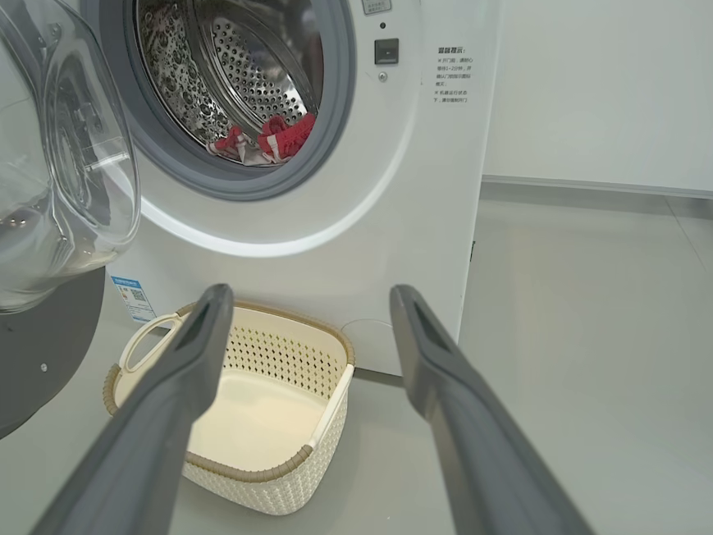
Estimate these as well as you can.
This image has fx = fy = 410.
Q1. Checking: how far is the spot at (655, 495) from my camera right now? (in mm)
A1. Roughly 502 millimetres from the viewpoint.

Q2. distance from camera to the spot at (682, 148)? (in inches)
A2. Maybe 34.7 inches.

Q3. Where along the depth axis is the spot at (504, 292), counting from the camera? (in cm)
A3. 79.4 centimetres from the camera.

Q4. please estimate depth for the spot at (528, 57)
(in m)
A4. It's 0.840 metres away.

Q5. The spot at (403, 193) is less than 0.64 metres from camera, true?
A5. Yes.

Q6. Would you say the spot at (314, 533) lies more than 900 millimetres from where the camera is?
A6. No.

